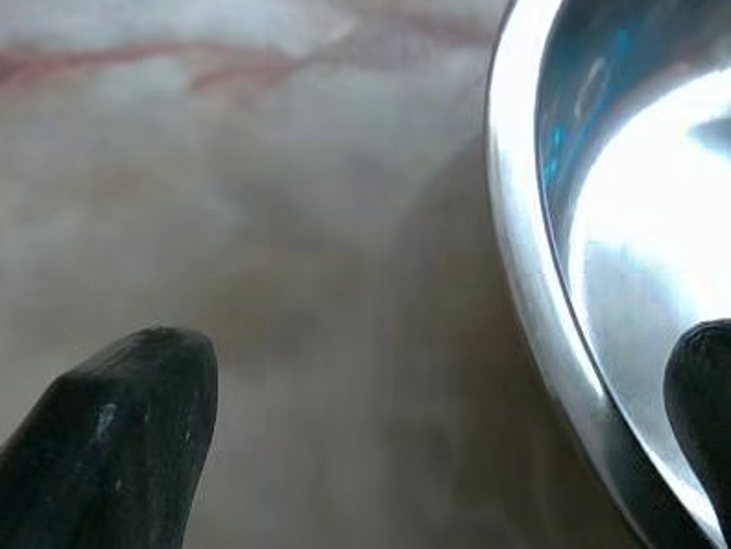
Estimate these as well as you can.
Question: Guess how far the point at [683, 45] is from the lens.
Answer: Somewhere near 158 millimetres.

Question: Guess how far the point at [632, 93] is from the lens.
Answer: Somewhere near 159 millimetres.

Question: Guess how far the point at [239, 346] is from the lens.
Answer: Somewhere near 132 millimetres.

